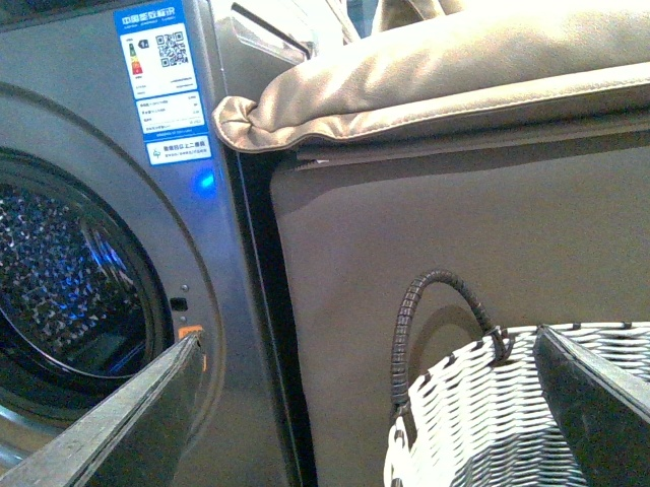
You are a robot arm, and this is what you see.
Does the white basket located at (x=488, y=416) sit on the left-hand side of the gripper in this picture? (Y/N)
N
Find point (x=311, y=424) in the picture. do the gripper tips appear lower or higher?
higher
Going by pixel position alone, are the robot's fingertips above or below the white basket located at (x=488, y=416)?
above
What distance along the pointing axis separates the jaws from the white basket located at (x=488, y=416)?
175 millimetres
